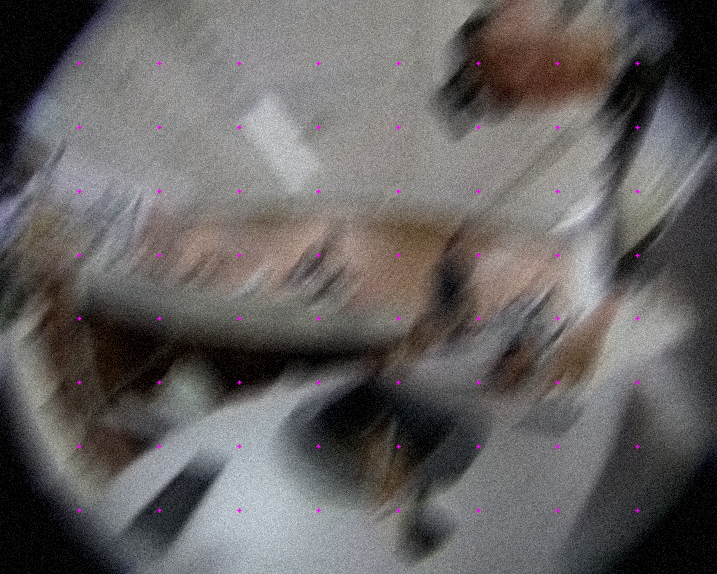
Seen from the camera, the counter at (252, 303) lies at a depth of 24 cm.
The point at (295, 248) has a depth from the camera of 231 cm.
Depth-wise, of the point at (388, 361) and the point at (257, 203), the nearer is the point at (388, 361).
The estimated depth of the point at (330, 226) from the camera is 234 cm.
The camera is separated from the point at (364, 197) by 232 cm.
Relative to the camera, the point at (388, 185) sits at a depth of 228 cm.
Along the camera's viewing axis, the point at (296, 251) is 231 cm out.
